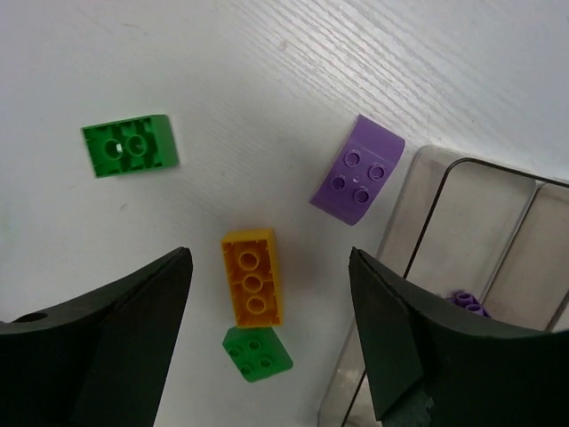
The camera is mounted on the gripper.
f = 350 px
the orange-yellow brick at (250, 249) est. width: 1.3in
longest extent of the green brick at (137, 144): 2.0in
the orange-yellow brick at (250, 249) measured length: 2.6in
distance camera to the green brick at (137, 144): 8.3in
breadth of the purple brick at (368, 157): 1.2in
